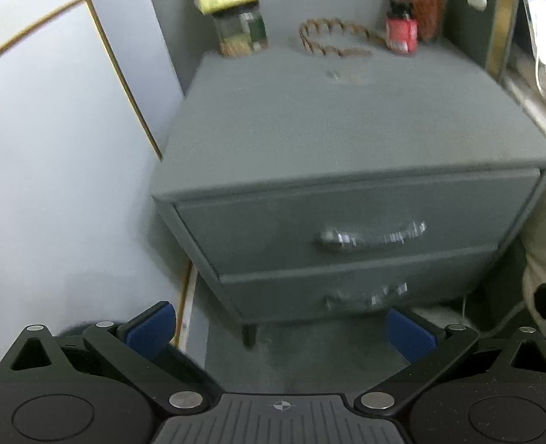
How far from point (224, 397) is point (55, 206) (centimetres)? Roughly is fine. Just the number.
35
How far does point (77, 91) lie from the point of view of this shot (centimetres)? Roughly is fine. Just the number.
35
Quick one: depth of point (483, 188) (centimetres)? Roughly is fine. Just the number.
31
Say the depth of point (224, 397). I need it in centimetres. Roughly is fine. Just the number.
6
